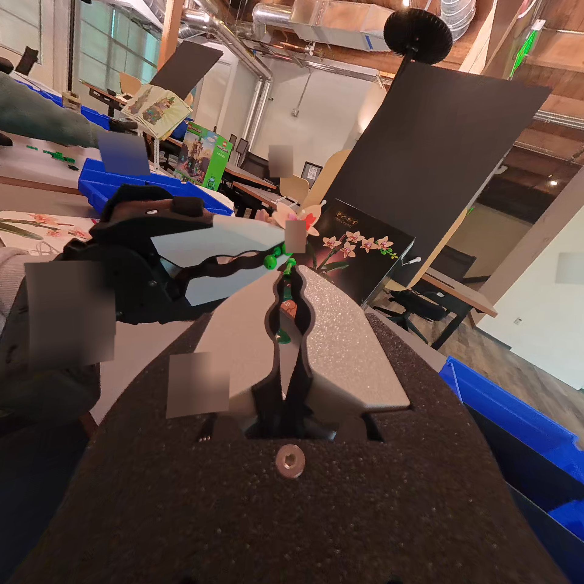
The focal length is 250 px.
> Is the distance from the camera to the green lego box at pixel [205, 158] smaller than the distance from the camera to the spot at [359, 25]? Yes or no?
Yes
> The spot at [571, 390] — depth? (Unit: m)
Around 3.379 meters
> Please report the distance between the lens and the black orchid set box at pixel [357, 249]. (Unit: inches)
Around 19.1 inches
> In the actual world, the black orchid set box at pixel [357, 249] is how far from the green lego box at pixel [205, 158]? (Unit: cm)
Around 87.9 centimeters
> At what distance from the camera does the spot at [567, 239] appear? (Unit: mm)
Around 3378 millimeters
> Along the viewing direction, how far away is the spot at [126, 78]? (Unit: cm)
Around 298.6 centimeters
